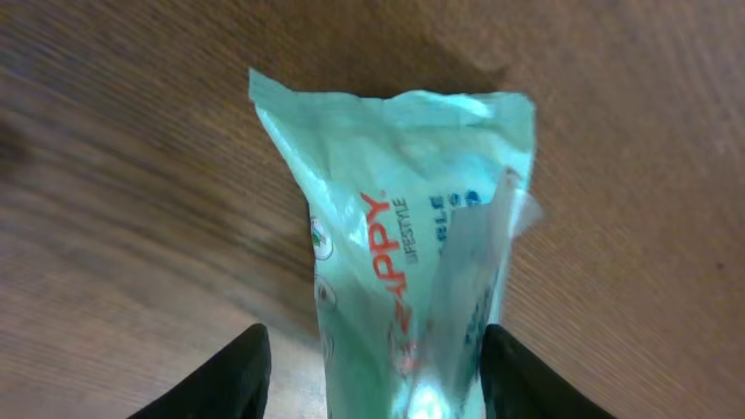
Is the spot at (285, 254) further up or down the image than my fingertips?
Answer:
In the image, the spot at (285, 254) appears further up.
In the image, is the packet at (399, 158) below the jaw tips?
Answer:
No.
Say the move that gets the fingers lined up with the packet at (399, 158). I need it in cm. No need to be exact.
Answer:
I'd say 1 cm right and 4 cm up.
